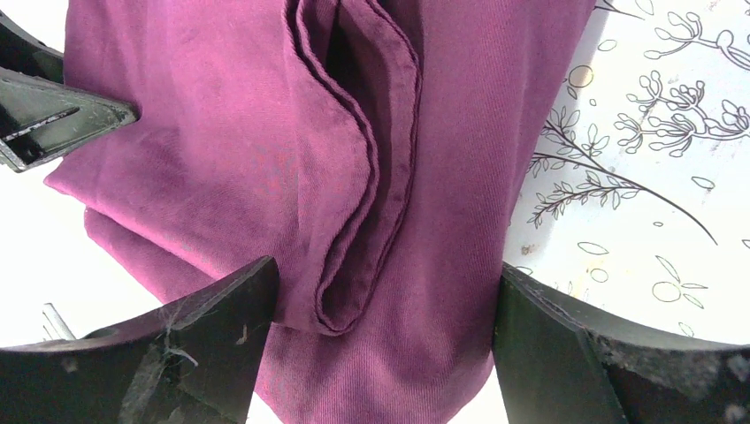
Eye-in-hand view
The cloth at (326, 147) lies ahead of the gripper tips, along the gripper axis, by 1.1 inches.
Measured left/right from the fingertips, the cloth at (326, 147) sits 0.7 inches left.
